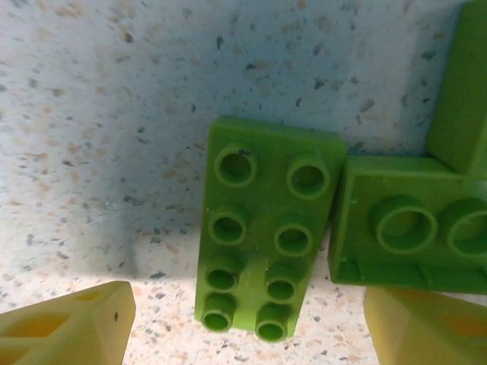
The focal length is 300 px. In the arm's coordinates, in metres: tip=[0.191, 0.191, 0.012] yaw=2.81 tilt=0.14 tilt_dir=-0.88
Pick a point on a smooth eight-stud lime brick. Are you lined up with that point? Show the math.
Smooth eight-stud lime brick: at (266, 236)
Going straight down, the gripper lands at: (249, 296)
Offset right in the picture ≈ 0.005 m
Offset up in the picture ≈ 0.026 m
Picture right, in the arm's axes = (cos(yaw), sin(yaw)) = (cos(2.81), sin(2.81)) = (-0.946, 0.326)
Picture up, in the arm's axes = (-sin(yaw), cos(yaw)) = (-0.326, -0.946)
Move = offset right × picture right + offset up × picture up = 0.005 × (-0.946, 0.326) + 0.026 × (-0.326, -0.946) = (-0.013, -0.023) m
Goal = tip + move = (0.191, 0.191) + (-0.013, -0.023) = (0.178, 0.168) m
Length of the move = √((-0.013)² + (-0.023)²) = 0.026 m
Lined up (within 0.02 m)? 0.026 ≥ 0.02, so no
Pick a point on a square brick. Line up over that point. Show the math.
Square brick: at (404, 228)
Going straight down, the gripper lands at: (249, 296)
Offset right in the picture ≈ 0.039 m
Offset up in the picture ≈ 0.029 m
Picture right, in the arm's axes = (cos(yaw), sin(yaw)) = (cos(2.81), sin(2.81)) = (-0.946, 0.326)
Picture up, in the arm's axes = (-sin(yaw), cos(yaw)) = (-0.326, -0.946)
Move = offset right × picture right + offset up × picture up = 0.039 × (-0.946, 0.326) + 0.029 × (-0.326, -0.946) = (-0.046, -0.015) m
Goal = tip + move = (0.191, 0.191) + (-0.046, -0.015) = (0.145, 0.176) m
Length of the move = √((-0.046)² + (-0.015)²) = 0.048 m
Already lined up (within 0.02 m)? 0.048 ≥ 0.02, so no
